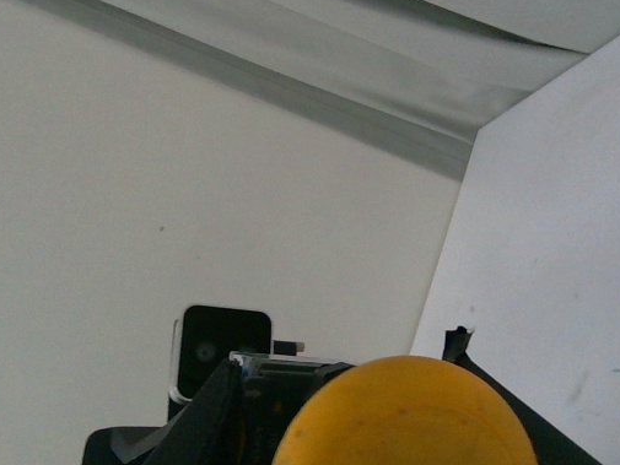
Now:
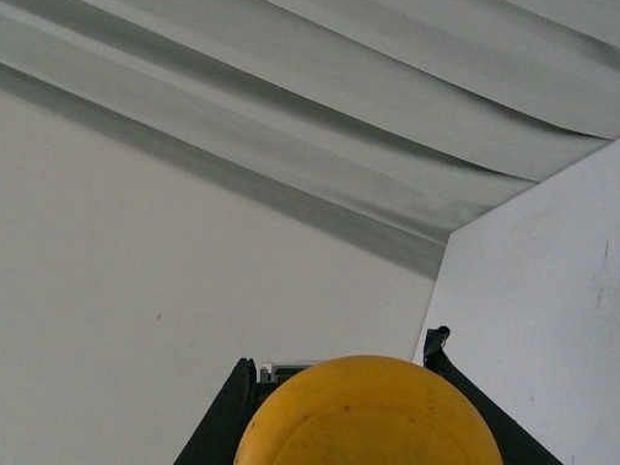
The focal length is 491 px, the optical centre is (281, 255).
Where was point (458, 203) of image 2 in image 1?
[489, 89]
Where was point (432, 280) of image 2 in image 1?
[458, 182]
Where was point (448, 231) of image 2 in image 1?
[477, 126]
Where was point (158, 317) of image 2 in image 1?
[161, 229]
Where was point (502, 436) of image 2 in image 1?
on the gripper
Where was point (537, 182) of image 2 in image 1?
[586, 54]
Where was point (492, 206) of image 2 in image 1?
[529, 91]
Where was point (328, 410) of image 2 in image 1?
moved
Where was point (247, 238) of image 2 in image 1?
[253, 141]
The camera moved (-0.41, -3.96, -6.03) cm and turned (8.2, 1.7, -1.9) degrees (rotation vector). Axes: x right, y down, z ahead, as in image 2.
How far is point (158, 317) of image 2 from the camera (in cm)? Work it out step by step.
Same point in image 1: (161, 229)
Lens distortion: small
Corrected for the turn = (161, 229) rotated by (-8.2, -1.7, 1.9) degrees = (145, 295)
Disparity in y = 295 - 317 = -22 px
Pixels from centre = 295 - 255 = 40 px
Depth = (focal length * move down - pixels from centre * move ahead) / disparity = (491 * (-3.96) - 40 * (-6.03)) / (-22) = (-1944.36 - (-241.2)) / (-22) = -1703.16 / (-22) = 77.4 cm
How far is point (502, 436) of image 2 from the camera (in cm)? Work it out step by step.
Same point in image 1: it moves with the camera, so can't triangulate
Estimated depth ≈ 7.5 cm
